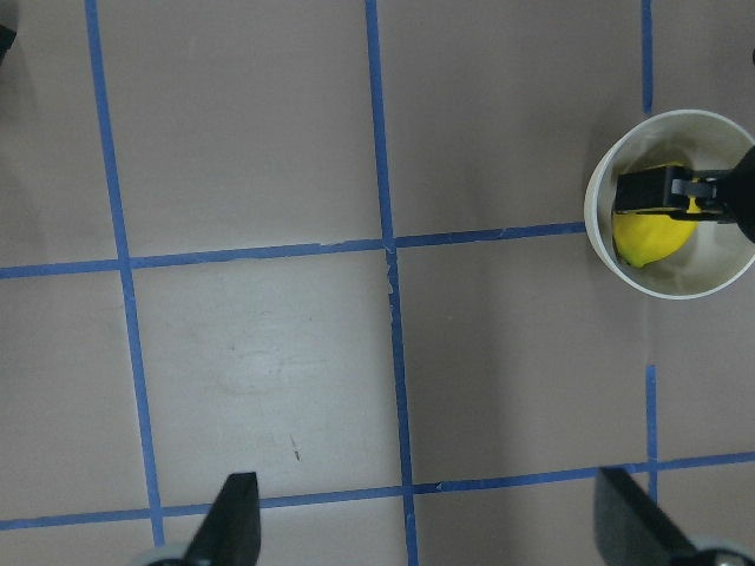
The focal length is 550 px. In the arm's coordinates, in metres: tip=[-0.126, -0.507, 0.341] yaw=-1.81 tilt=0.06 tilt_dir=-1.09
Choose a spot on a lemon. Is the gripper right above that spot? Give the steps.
Lemon: pixel (645, 238)
Spot straight below the gripper: (380, 320)
Error right in the picture ≈ 0.218 m
Error up in the picture ≈ 0.069 m
Picture right, in the arm's axes = (cos(yaw), sin(yaw)) = (cos(-1.81), sin(-1.81)) = (-0.237, -0.972)
Picture up, in the arm's axes = (-sin(yaw), cos(yaw)) = (0.972, -0.237)
Move = error right · picture right + error up · picture up = 0.218 · (-0.237, -0.972) + 0.069 · (0.972, -0.237) = (0.015, -0.228) m
New position = tip + move = (-0.126, -0.507) + (0.015, -0.228) = (-0.111, -0.735) m
Length of the move = √(0.015² + (-0.228)²) = 0.228 m
Lined up (within 0.02 m)? 0.228 ≥ 0.02, so no
